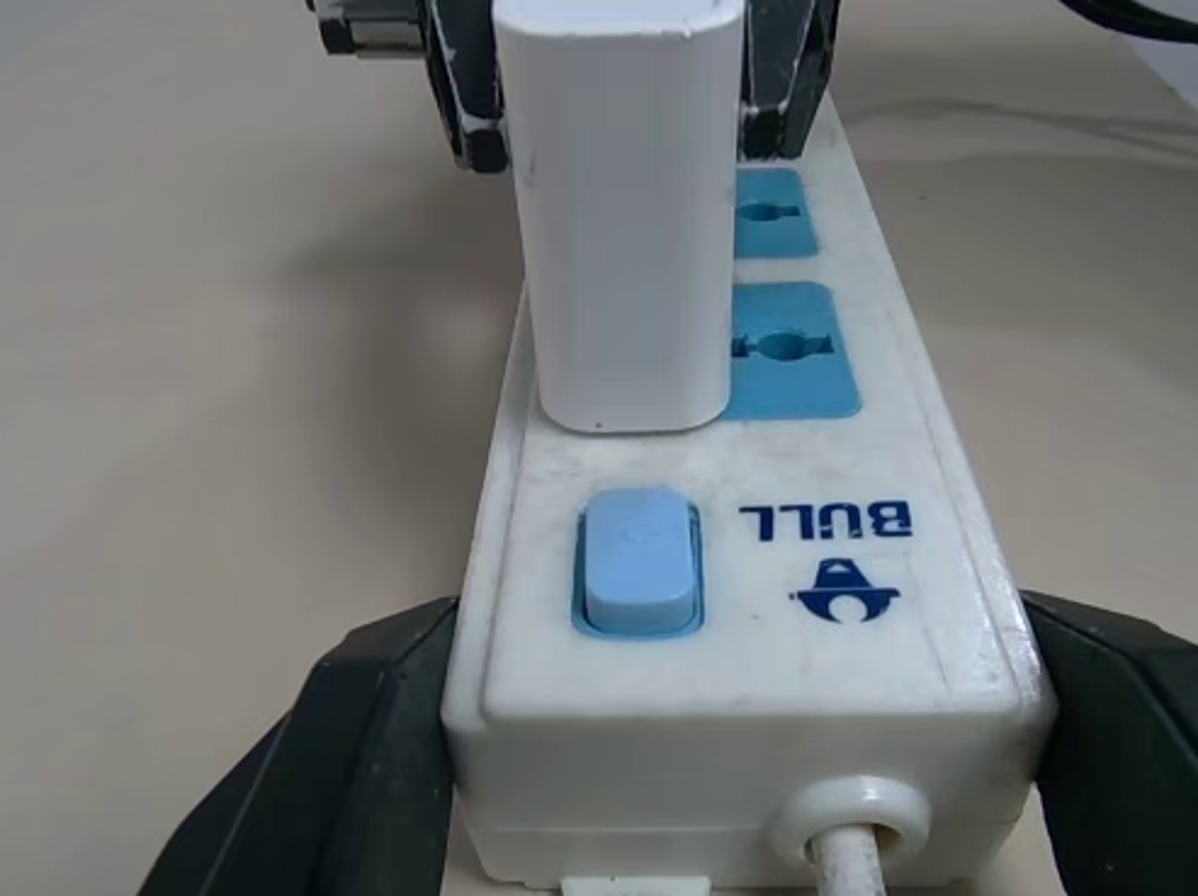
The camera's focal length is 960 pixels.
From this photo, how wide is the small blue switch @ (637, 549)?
about 1.1 cm
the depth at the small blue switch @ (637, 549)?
about 9.3 cm
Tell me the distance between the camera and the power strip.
about 9.1 cm
